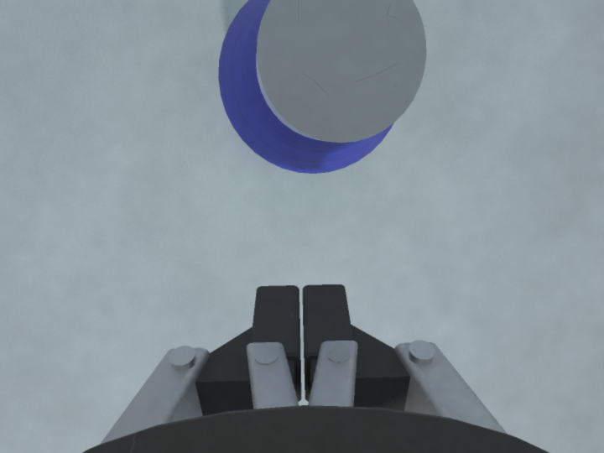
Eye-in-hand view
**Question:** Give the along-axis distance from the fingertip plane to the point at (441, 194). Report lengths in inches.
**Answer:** roughly 4.3 in

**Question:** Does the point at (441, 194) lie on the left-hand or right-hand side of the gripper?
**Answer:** right

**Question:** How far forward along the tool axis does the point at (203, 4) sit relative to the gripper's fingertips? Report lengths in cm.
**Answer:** roughly 12.5 cm

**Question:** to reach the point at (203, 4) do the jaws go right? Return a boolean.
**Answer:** false

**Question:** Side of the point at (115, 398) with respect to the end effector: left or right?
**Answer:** left

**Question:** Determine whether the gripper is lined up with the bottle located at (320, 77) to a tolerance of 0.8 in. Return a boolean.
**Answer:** false

